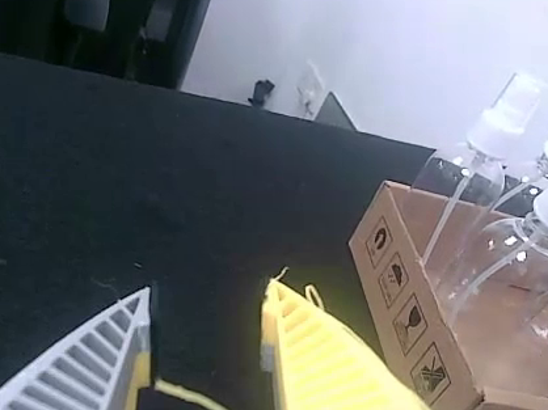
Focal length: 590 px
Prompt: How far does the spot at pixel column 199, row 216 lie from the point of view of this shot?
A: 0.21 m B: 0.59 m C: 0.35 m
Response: C

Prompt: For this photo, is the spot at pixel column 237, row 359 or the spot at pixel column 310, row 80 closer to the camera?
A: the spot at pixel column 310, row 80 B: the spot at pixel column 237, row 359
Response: B

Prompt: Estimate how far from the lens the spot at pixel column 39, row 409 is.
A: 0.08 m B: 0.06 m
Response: A

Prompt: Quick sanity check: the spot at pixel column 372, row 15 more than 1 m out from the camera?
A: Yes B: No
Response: A

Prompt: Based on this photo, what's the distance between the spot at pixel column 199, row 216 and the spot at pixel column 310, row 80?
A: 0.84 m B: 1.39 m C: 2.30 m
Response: B

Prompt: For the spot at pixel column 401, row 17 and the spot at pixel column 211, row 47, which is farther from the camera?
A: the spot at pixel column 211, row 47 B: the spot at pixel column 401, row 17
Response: A

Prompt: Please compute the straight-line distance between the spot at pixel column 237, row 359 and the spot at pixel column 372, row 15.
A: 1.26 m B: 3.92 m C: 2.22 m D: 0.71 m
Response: A

